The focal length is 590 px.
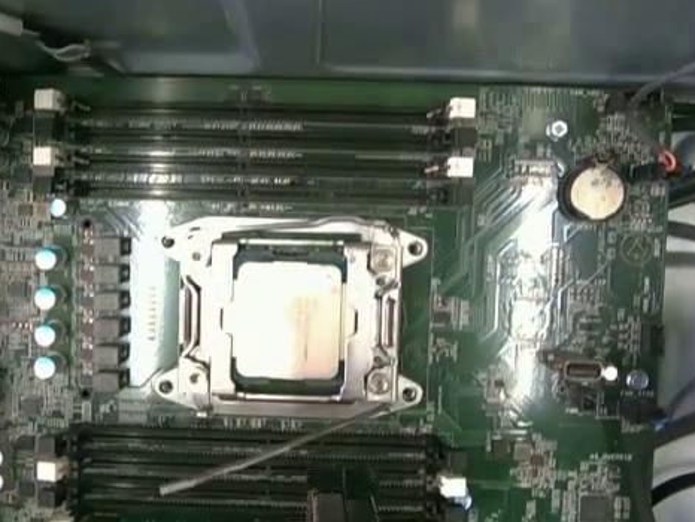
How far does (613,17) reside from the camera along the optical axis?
168 mm

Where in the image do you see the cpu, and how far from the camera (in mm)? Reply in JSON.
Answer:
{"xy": [290, 325], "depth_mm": 220}

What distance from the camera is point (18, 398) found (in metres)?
0.22

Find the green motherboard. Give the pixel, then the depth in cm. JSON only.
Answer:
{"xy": [516, 307], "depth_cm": 23.3}

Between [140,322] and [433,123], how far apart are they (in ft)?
0.45

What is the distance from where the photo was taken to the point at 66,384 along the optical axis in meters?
0.23

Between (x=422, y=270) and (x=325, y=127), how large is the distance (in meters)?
0.07

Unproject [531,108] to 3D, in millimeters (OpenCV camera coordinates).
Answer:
(70, -58, 231)

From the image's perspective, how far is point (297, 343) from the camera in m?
0.22

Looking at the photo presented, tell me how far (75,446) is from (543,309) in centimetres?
18.7

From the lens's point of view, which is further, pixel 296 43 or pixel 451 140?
pixel 451 140

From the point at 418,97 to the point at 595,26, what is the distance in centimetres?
6.8

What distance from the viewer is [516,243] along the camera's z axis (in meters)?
0.23

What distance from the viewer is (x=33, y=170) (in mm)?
207

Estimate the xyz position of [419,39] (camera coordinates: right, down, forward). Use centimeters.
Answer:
(2.3, -7.0, 18.9)

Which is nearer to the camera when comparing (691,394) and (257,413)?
(257,413)

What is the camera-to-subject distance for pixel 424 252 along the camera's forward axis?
0.23 meters

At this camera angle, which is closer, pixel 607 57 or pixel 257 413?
pixel 607 57

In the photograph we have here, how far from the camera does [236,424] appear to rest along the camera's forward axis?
0.23m
